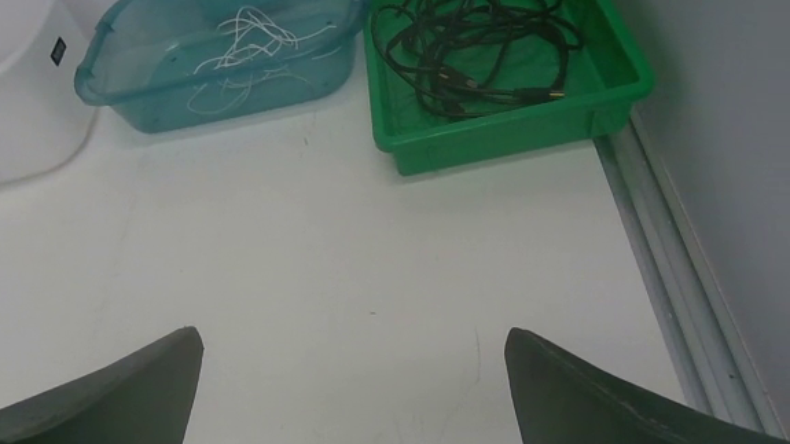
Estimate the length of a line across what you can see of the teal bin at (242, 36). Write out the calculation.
Physical size ~ 36.4 cm
Opposite edges: (76, 84), (366, 3)
Size in the image = sqrt((366 - 76)**2 + (84 - 3)**2) = 301 px
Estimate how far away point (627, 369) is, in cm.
39.5
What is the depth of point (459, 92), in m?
0.579
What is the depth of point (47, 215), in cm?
65.8
